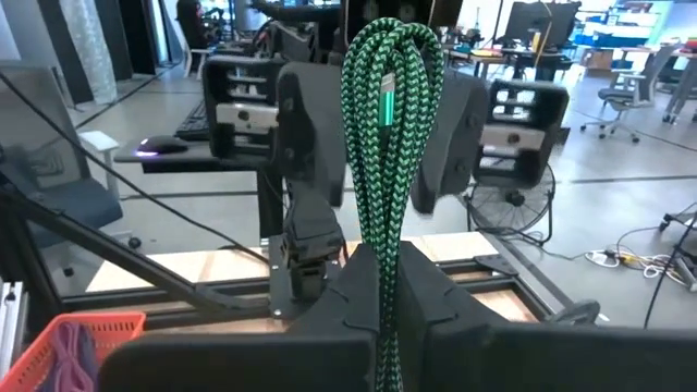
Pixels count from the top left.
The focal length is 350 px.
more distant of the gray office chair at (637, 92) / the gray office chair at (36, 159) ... gray office chair at (637, 92)
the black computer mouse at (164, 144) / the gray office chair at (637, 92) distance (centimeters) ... 570.7
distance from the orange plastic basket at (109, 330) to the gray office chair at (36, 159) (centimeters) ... 171.3
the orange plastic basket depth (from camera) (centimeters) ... 46.1
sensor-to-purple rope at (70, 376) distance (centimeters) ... 36.5
